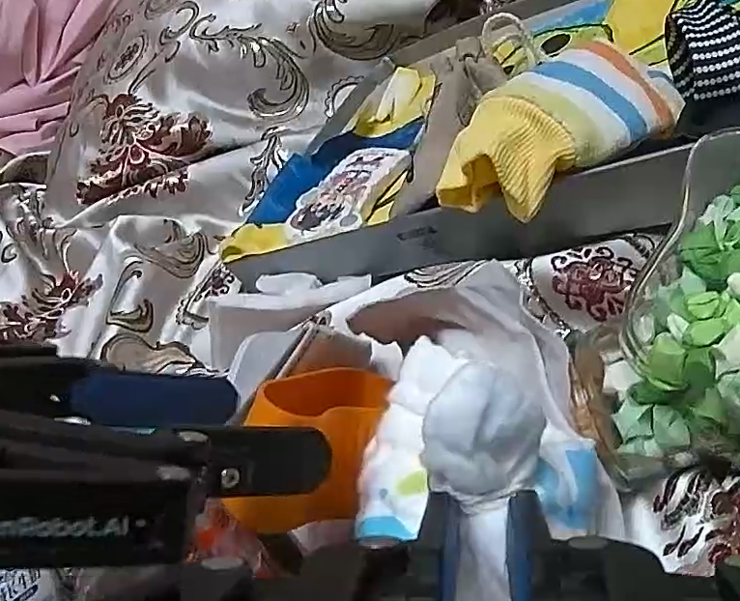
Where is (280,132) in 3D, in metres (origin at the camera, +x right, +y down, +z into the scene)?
(-0.082, -0.149, 0.631)

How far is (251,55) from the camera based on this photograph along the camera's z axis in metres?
0.684

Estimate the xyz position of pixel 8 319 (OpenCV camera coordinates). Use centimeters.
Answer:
(-34.1, 1.1, 61.7)

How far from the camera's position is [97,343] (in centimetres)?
54.9

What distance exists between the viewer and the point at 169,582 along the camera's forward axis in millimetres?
85

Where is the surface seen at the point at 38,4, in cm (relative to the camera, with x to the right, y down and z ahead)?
(-53.0, -46.1, 97.5)

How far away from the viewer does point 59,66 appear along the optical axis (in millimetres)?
953

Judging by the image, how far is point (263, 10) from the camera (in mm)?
713

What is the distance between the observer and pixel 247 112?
2.114 feet

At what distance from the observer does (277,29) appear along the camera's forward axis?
684 mm

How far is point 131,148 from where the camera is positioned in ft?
2.282

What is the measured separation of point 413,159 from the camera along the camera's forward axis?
1.543ft
